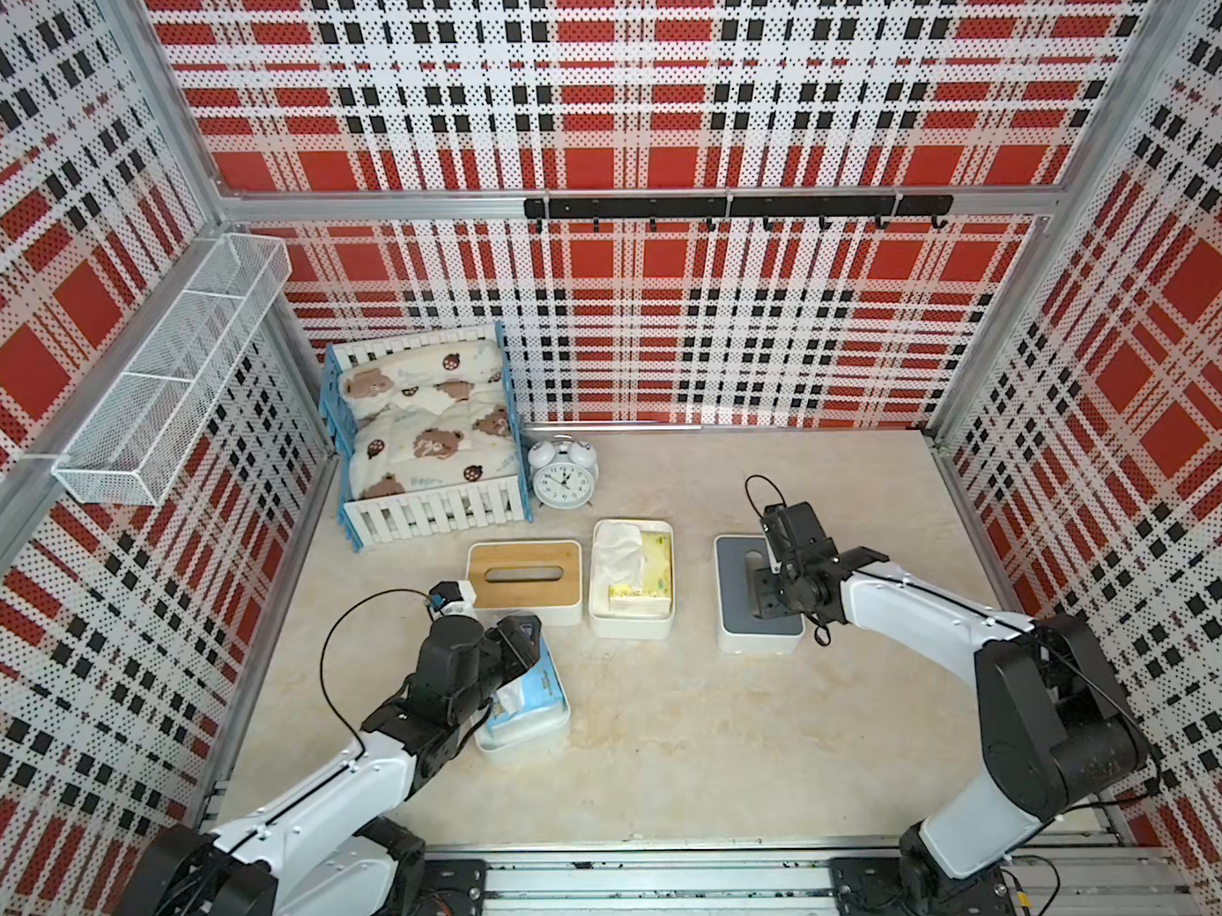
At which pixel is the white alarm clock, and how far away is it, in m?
(566, 470), 1.061 m
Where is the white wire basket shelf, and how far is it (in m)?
(138, 438), 0.709 m
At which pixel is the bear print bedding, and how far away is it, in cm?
(423, 419), 113.3 cm
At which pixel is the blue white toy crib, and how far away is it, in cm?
(426, 438), 109.1 cm
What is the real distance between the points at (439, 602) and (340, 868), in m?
0.29
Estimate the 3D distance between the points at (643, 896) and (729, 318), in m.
0.86
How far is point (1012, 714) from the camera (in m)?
0.46
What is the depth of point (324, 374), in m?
1.08
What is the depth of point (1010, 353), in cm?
107.8
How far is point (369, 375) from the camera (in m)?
1.08
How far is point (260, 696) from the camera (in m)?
0.92
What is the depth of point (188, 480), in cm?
87.0
